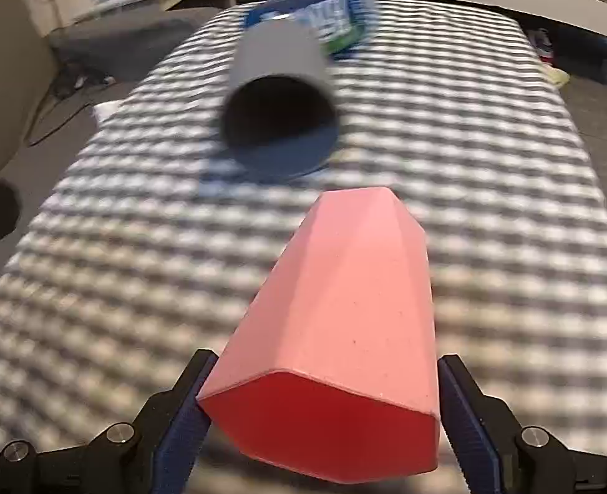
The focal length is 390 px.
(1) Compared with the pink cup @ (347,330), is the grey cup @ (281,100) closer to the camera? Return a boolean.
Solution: false
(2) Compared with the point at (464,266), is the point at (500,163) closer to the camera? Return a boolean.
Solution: false
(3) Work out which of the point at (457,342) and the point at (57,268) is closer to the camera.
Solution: point at (457,342)
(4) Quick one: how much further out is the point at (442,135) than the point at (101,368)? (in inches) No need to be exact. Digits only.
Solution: 3
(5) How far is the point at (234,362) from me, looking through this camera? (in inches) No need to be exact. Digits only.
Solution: 3
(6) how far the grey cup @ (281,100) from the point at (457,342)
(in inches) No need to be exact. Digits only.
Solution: 7
